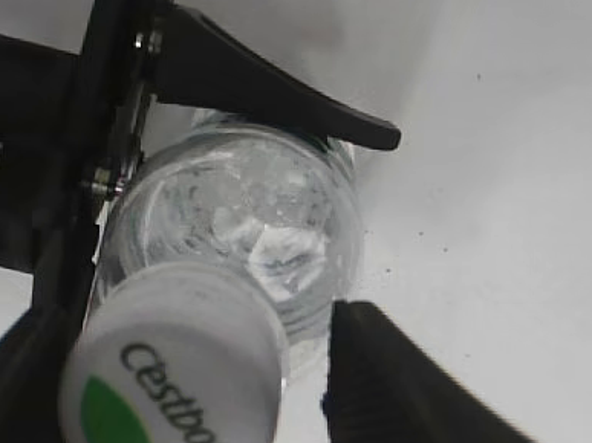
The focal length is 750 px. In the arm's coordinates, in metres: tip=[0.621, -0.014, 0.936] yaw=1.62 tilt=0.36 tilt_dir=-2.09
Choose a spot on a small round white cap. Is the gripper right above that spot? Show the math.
Small round white cap: pixel (173, 400)
Spot straight below the gripper: (281, 236)
Error right in the image ≈ 0.011 m, after correcting for the viewing angle (in raw pixels, the point is left of the landing spot)
Error up in the image ≈ 0.017 m, after correcting for the viewing angle (in raw pixels, the point is below the landing spot)
Image right, in the arm's axes = (cos(yaw), sin(yaw)) = (cos(1.62), sin(1.62)) = (-0.049, 0.999)
Image up, in the arm's axes = (-sin(yaw), cos(yaw)) = (-0.999, -0.049)
Move = error right · image right + error up · image up = 0.011 · (-0.049, 0.999) + 0.017 · (-0.999, -0.049) = (-0.018, 0.010) m
Goal = tip + move = (0.621, -0.014) + (-0.018, 0.010) = (0.603, -0.004) m
Distance to move = √((-0.018)² + 0.010²) = 0.021 m
Lined up (within 0.02 m)? 0.021 ≥ 0.02, so no
